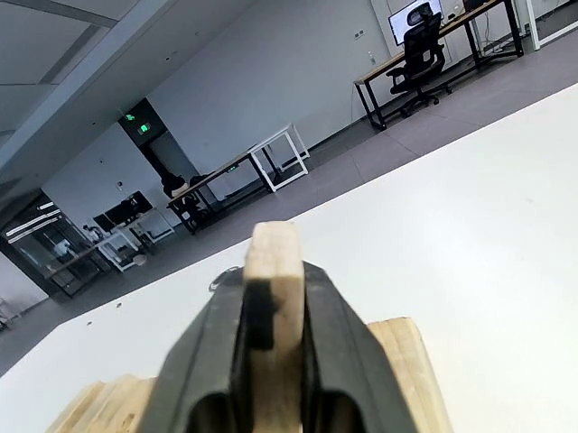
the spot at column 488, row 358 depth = 16.1 cm
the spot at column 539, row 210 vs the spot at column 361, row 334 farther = the spot at column 539, row 210
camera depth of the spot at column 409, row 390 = 13.9 cm
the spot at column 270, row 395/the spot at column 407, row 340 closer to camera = the spot at column 270, row 395
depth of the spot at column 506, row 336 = 16.8 cm
